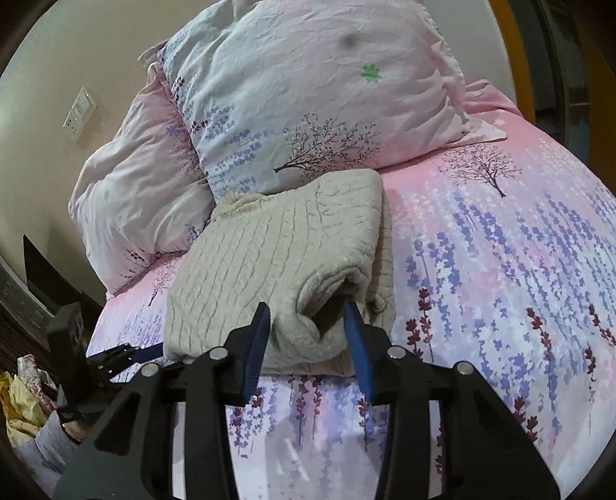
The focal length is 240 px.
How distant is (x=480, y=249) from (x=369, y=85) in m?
0.21

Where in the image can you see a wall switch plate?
(79,112)

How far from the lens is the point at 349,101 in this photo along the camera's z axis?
23.1 cm

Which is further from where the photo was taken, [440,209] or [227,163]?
[227,163]

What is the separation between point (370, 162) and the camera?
0.921ft

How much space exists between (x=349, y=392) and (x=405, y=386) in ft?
0.33

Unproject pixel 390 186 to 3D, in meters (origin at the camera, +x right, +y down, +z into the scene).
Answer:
(0.101, -0.078, 0.266)

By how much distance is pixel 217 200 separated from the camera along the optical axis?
376 millimetres

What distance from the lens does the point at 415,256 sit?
19.1 centimetres

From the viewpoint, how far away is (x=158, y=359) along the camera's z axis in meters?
0.24

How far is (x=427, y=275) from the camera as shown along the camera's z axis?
17.4 centimetres

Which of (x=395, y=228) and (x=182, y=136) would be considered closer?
(x=395, y=228)

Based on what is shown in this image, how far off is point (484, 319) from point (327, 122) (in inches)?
10.07

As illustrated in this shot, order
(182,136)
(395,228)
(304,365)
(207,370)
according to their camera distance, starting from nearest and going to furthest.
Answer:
(207,370)
(304,365)
(395,228)
(182,136)

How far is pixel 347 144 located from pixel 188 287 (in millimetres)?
249

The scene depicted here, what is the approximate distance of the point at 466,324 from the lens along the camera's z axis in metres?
0.13

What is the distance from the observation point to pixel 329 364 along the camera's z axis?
0.15 metres

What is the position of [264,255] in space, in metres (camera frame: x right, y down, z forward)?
(-0.035, 0.004, 0.196)
